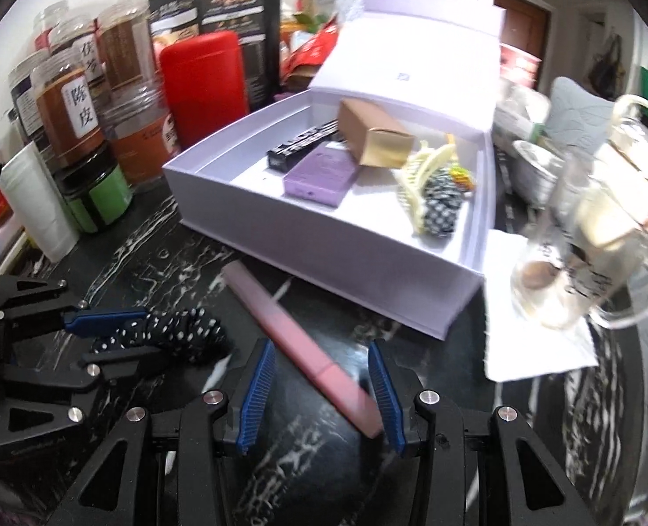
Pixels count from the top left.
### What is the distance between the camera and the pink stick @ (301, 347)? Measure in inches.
5.3 in.

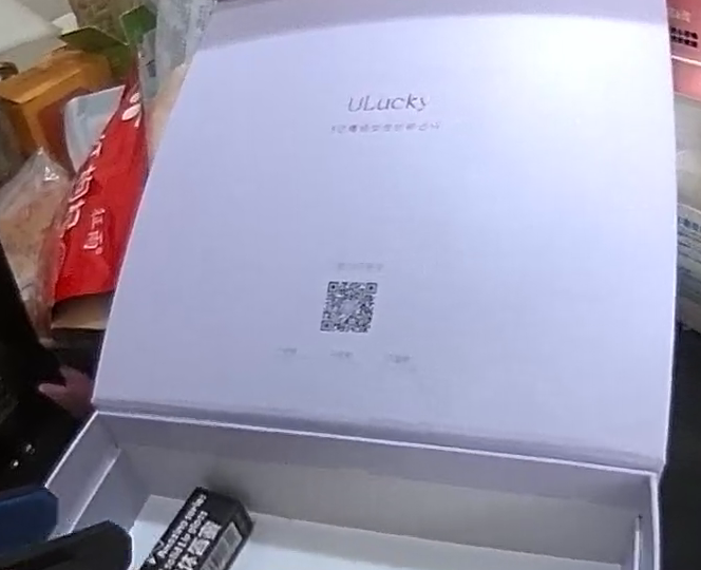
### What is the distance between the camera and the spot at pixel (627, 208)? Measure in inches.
8.2 in.

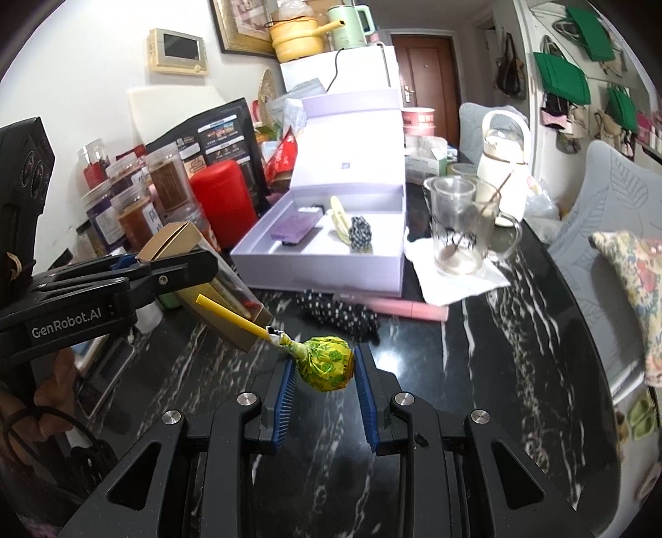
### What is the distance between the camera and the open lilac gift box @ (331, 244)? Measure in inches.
15.4 in.

